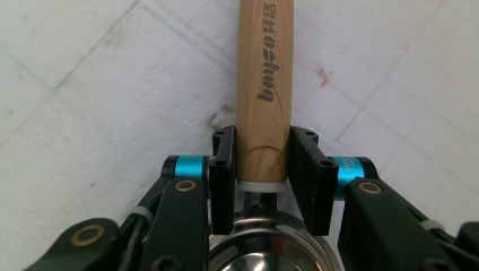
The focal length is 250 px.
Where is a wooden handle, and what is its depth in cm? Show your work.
Pixel: (264, 38)
Opposite edges: (237, 94), (290, 96)
Size in the image = √((290 - 237)² + (96 - 94)²) = 53 px
Real size ≈ 1.9 cm
Depth = focal length × real size / size in the image = 250 × 1.9 / 53 = 9.0 cm
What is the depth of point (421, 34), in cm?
12.3
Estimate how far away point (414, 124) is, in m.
0.116
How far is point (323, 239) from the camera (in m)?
0.090
